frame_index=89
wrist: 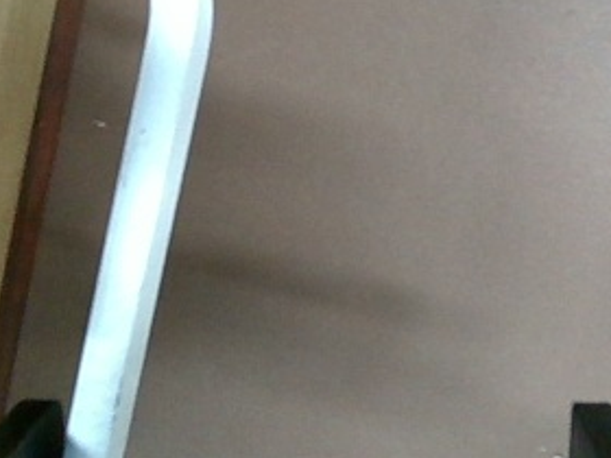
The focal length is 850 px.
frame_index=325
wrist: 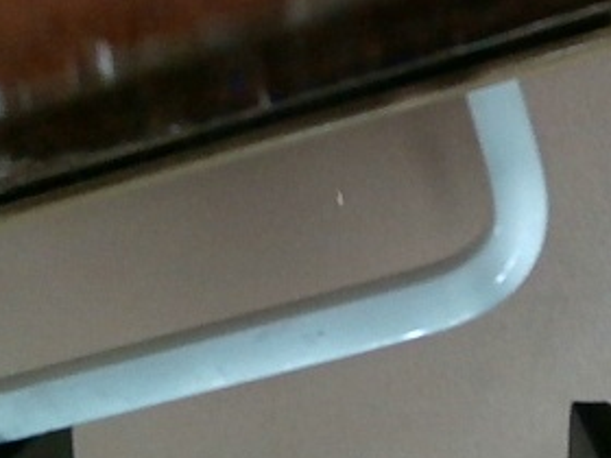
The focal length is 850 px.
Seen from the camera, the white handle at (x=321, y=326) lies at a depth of 12 centimeters.
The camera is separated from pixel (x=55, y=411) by 13 centimeters.
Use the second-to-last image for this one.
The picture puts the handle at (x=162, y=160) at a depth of 14 centimeters.
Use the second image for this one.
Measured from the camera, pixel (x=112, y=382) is 13 centimeters away.
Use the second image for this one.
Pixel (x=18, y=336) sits 31 centimeters from the camera.
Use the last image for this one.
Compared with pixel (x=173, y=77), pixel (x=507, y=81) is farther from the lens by 5 centimeters.
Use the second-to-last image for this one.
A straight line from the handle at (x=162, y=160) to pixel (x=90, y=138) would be 17 centimeters long.
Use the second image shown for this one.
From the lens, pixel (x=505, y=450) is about 28 centimeters away.
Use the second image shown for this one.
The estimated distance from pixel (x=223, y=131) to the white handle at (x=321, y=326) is 4 centimeters.
